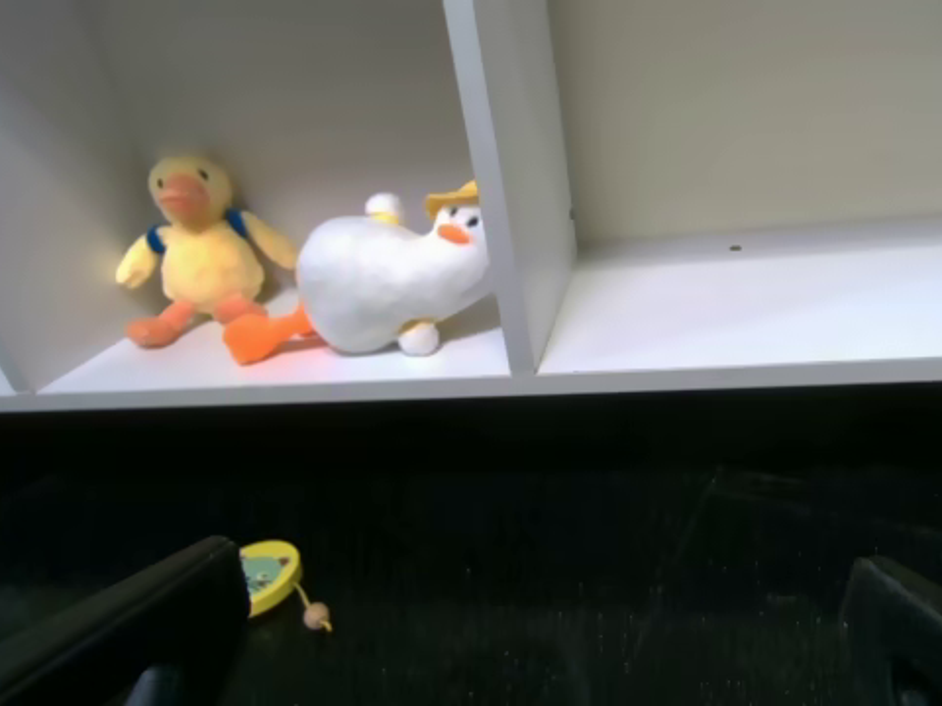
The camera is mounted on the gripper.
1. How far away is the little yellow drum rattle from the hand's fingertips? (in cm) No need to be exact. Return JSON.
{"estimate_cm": 30}
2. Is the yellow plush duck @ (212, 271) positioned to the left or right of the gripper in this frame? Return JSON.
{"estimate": "left"}
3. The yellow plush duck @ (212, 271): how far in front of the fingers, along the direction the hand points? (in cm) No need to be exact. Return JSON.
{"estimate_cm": 33}
